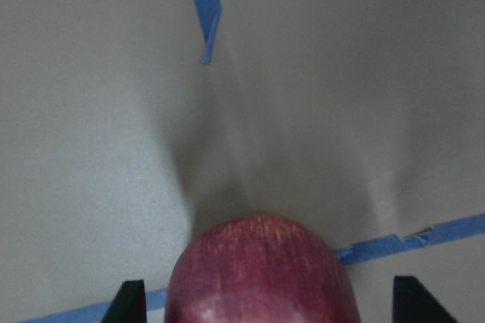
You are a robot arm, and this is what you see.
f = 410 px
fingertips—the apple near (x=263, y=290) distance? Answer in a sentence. Distance is 3.6 cm.
